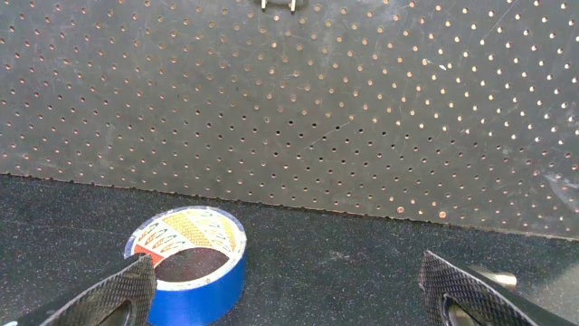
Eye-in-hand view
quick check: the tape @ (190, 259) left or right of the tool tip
Left.
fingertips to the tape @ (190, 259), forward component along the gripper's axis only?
~13.1 cm.
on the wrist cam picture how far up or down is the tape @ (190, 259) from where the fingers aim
Down by 13.8 cm.
